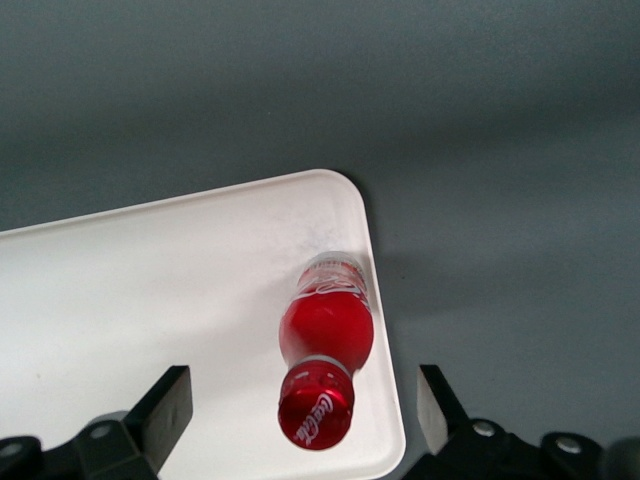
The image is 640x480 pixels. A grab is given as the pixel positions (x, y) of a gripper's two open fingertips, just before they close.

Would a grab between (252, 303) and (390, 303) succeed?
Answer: No

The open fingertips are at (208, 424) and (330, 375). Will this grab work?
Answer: No

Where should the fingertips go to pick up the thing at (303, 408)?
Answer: [[260, 372], [376, 381]]

